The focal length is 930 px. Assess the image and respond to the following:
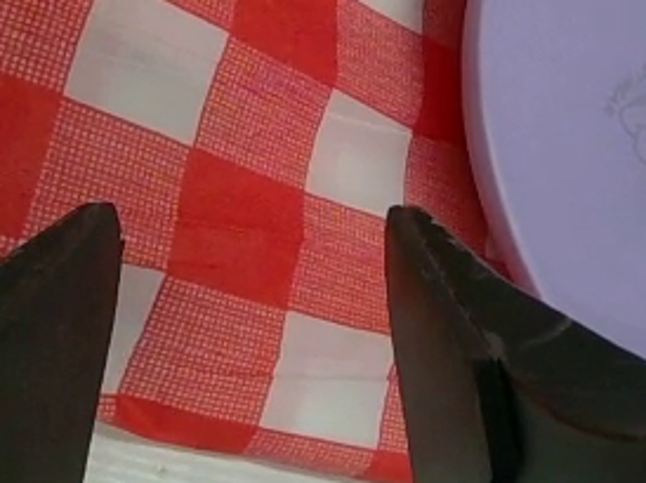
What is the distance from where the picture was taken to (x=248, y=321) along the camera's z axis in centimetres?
20.4

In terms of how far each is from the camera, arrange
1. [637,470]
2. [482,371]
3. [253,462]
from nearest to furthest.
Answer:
[637,470], [482,371], [253,462]

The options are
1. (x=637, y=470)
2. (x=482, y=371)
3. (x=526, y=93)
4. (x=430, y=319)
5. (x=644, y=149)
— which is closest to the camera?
(x=637, y=470)

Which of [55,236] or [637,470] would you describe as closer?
[637,470]

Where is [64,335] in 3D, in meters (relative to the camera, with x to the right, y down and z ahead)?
(-0.032, 0.012, 0.117)

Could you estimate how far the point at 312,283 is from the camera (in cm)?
21.5

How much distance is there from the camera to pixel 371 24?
0.235 metres

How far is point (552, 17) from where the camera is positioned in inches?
10.72

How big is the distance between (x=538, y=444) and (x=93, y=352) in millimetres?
82

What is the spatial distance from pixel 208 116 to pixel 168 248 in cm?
3.0

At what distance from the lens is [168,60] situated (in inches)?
7.49

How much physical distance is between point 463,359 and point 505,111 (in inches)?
6.91

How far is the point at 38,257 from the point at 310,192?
0.344ft

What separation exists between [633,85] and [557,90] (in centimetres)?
3.5

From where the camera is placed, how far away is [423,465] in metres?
0.126

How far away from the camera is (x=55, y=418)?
114 millimetres

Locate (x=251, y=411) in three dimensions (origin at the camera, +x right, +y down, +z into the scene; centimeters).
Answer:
(-1.6, 3.6, 20.5)

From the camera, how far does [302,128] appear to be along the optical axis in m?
0.216

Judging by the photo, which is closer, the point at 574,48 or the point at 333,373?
the point at 333,373

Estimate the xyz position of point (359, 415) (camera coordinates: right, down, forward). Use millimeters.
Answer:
(8, 40, 220)

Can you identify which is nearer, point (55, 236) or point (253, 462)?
point (55, 236)

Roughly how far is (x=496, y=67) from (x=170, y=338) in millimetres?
123

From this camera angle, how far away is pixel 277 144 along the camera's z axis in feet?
0.691
